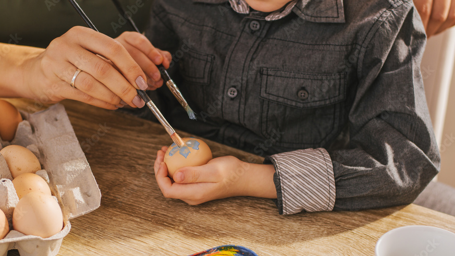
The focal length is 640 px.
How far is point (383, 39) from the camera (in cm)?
66.0
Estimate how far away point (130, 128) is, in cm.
77.4
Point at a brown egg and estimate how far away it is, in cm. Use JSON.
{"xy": [38, 215], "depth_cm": 54.1}
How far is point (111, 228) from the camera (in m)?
0.596
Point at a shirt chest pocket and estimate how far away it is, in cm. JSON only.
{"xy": [302, 107], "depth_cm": 73.5}
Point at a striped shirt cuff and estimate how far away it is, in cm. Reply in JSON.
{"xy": [304, 181], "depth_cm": 62.9}
